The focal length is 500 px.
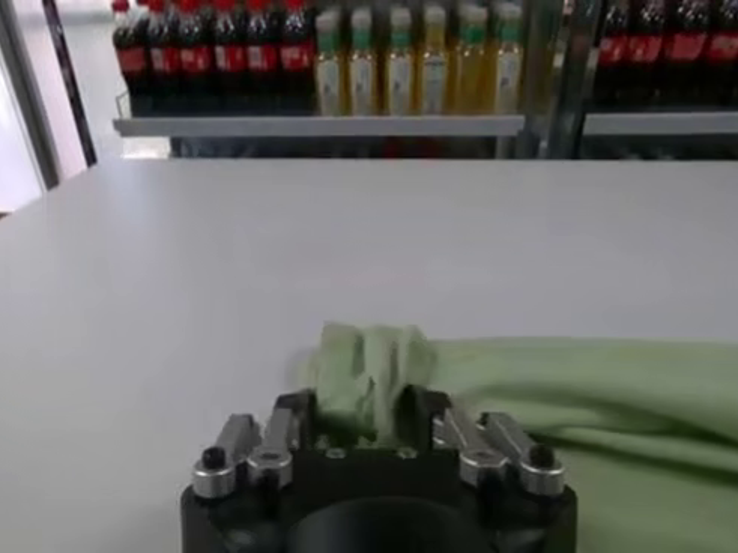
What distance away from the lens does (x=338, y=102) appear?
104.5cm

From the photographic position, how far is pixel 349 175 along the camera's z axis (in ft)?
1.719

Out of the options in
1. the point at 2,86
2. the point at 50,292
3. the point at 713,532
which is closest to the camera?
the point at 713,532

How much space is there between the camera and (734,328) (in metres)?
0.303

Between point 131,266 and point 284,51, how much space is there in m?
0.788

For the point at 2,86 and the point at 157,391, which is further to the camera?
the point at 2,86

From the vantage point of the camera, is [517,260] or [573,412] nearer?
[573,412]

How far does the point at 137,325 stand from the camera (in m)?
0.296

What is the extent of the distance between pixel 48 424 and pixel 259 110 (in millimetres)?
943

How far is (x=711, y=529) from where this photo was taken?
0.223m

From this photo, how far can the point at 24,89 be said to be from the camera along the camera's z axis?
164.8 centimetres

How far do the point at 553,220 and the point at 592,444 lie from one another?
22.7 centimetres

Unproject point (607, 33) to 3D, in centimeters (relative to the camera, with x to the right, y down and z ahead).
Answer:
(45.1, -46.0, 97.9)

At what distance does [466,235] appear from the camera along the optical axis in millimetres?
405

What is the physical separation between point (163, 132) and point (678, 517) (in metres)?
1.115

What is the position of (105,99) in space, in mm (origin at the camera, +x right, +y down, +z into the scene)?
(-886, -594, 1605)

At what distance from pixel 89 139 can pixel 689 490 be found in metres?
1.129

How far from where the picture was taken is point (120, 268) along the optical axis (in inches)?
14.00

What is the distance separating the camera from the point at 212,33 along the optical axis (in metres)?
0.996

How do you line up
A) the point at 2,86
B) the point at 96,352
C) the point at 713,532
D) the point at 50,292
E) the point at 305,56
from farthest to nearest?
the point at 2,86 → the point at 305,56 → the point at 50,292 → the point at 96,352 → the point at 713,532

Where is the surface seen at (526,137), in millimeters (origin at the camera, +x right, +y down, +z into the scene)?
(323, -286, 1052)

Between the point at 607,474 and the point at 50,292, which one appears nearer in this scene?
the point at 607,474

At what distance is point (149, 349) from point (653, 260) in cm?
34.7
